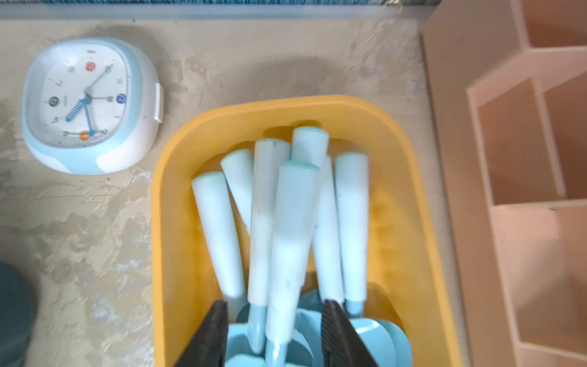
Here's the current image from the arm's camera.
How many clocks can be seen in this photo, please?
One clock
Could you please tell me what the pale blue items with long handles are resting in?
In a plastic bin
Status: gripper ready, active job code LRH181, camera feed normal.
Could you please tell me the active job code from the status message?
The active job code is LRH181.
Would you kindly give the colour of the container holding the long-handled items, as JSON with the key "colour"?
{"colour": "yellow"}
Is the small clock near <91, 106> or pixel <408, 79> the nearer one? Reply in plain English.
The small clock near <91, 106> is closer.
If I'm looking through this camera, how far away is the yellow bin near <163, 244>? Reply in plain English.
It's 155 millimeters away.
